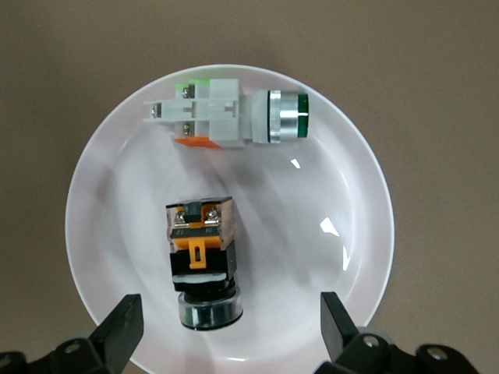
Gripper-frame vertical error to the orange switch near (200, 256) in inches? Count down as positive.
-1.1
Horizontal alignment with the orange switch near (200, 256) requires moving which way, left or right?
left
